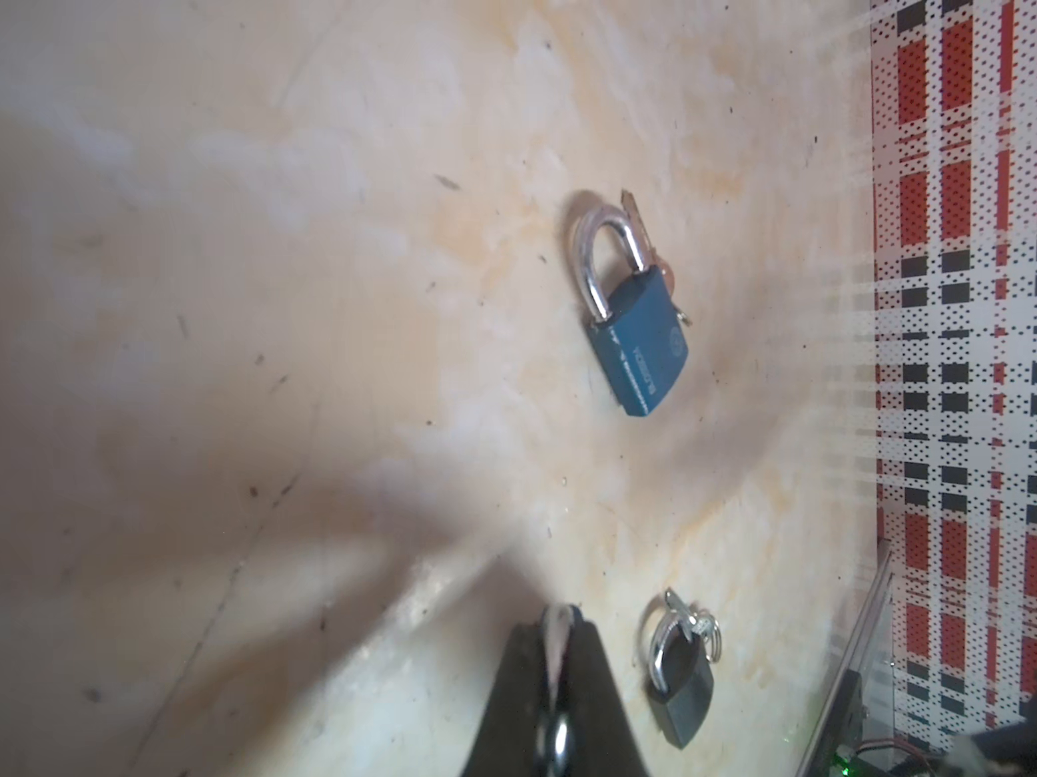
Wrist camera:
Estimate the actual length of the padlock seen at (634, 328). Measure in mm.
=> 62
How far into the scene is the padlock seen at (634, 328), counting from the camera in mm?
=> 144
